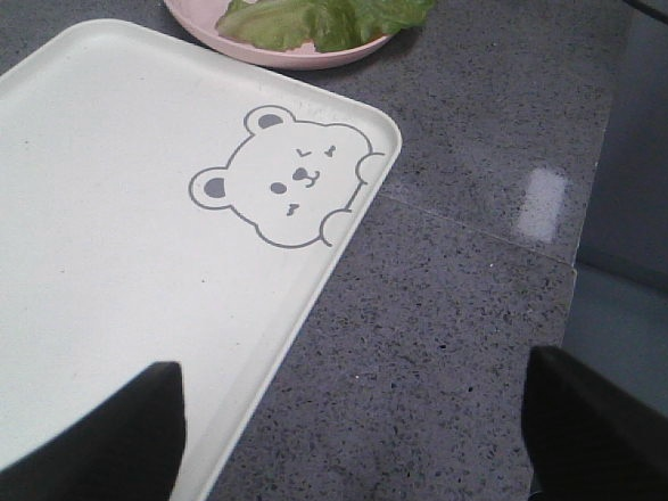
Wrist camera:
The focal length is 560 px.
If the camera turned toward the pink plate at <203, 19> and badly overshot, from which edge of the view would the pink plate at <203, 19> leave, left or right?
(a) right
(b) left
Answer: a
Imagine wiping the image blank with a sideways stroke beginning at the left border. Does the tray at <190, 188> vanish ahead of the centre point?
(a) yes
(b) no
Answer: a
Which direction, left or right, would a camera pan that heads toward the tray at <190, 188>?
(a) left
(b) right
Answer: a
